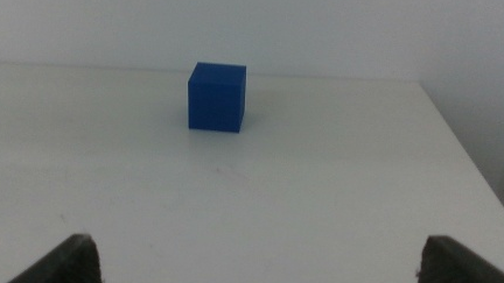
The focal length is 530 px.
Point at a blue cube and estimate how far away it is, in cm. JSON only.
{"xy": [216, 96], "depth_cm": 48.8}
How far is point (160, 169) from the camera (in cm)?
45.3
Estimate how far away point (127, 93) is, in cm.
57.9
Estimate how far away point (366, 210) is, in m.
0.415
